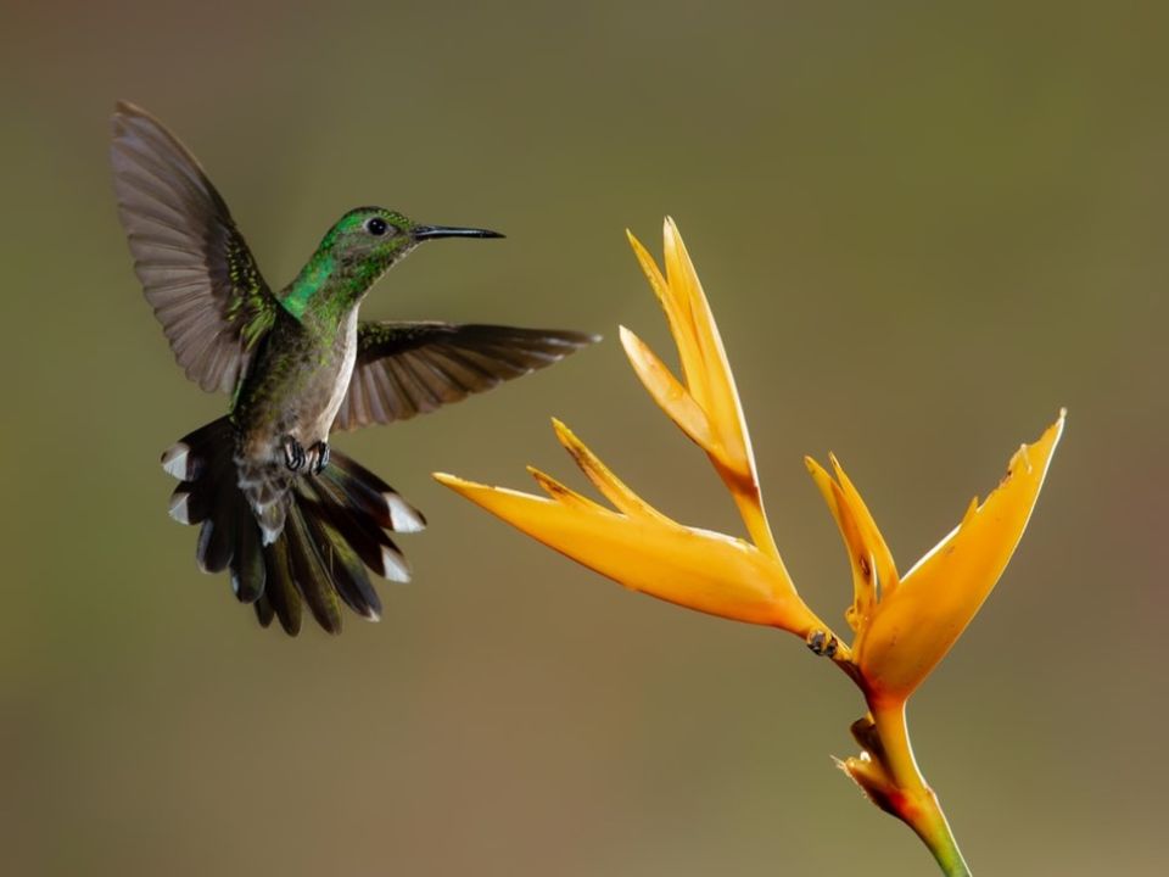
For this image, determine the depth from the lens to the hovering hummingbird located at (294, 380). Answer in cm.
47
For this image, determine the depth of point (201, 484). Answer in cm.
48
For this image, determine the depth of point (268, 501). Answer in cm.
47
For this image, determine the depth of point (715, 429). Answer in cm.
43
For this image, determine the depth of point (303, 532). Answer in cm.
48
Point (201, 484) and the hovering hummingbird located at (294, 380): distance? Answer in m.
0.03
